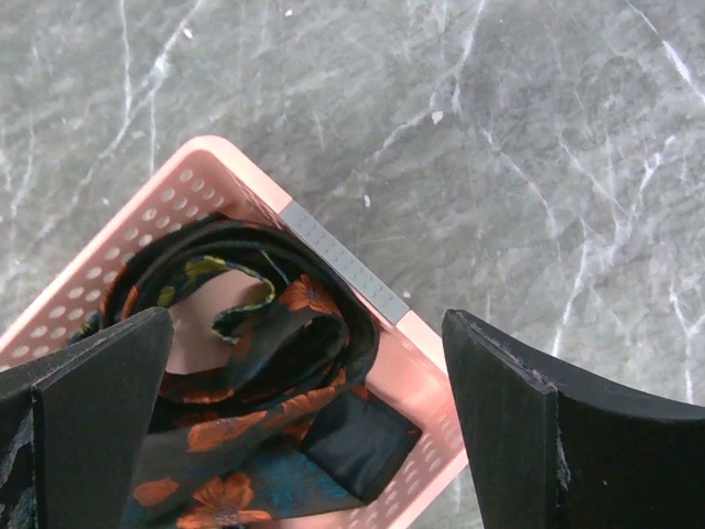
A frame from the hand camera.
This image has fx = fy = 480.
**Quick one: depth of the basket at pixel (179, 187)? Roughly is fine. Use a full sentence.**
The z-distance from the camera to the basket at pixel (179, 187) is 26 centimetres.

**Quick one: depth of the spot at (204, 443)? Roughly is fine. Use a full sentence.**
The z-distance from the camera to the spot at (204, 443) is 22 centimetres.

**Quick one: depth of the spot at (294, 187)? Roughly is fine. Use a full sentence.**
The z-distance from the camera to the spot at (294, 187) is 33 centimetres.

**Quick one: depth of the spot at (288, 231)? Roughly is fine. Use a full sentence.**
The z-distance from the camera to the spot at (288, 231) is 26 centimetres.

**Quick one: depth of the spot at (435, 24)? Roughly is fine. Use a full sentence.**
The z-distance from the camera to the spot at (435, 24) is 34 centimetres.

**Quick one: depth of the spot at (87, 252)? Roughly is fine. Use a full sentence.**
The z-distance from the camera to the spot at (87, 252) is 24 centimetres.

